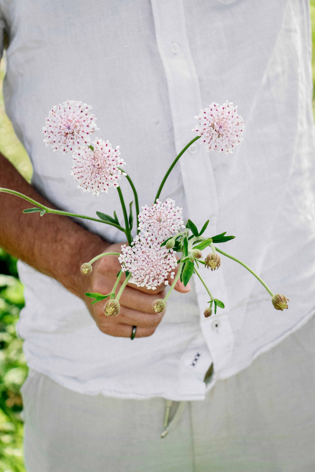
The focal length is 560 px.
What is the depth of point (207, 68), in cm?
67.0
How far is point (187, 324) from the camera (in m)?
0.754
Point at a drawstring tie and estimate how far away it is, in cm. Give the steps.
Pixel: (174, 419)
Opposite edges: (162, 438), (179, 401)
Apparent size = √((179 − 162)² + (438 − 401)²) = 41 px
Real size ≈ 5.5 cm
Depth = focal length × real size ÷ apparent size = 560 × 5.5 ÷ 41 = 75.1 cm
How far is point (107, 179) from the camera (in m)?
0.432
